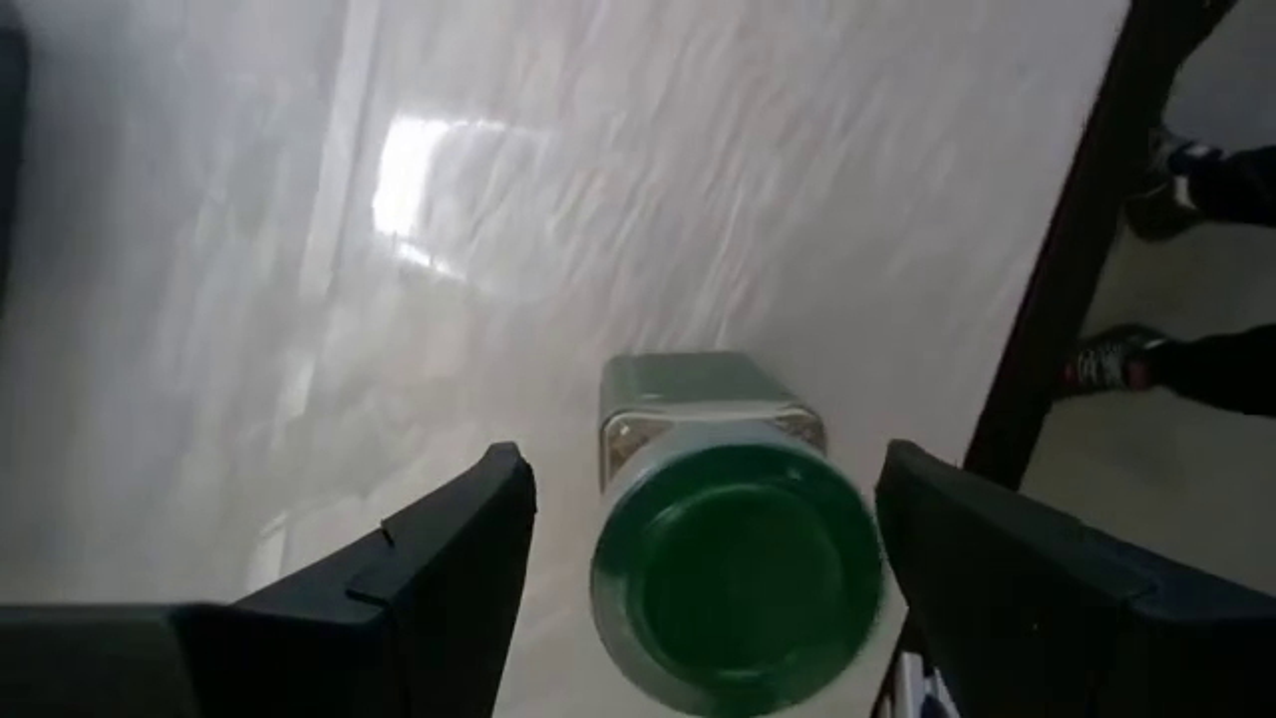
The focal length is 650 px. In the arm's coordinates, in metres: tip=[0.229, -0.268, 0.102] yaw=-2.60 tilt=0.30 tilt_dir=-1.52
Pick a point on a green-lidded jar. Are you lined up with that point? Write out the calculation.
Green-lidded jar: at (728, 543)
Going straight down, the gripper lands at: (703, 478)
Offset right in the image: about -0.001 m
Offset up in the image: about -0.005 m
Image right, in the arm's axes = (cos(yaw), sin(yaw)) = (cos(-2.60), sin(-2.60)) = (-0.857, -0.516)
Image up, in the arm's axes = (-sin(yaw), cos(yaw)) = (0.516, -0.857)
Move = offset right * image right + offset up * image up = -0.001 * (-0.857, -0.516) + (-0.005) * (0.516, -0.857) = (-0.002, 0.005) m
Goal = tip + move = (0.229, -0.268) + (-0.002, 0.005) = (0.227, -0.263) m
Length of the move = sqrt((-0.002)^2 + 0.005^2) = 0.005 m
Lined up (within 0.02 m)? 0.005 < 0.02, so yes
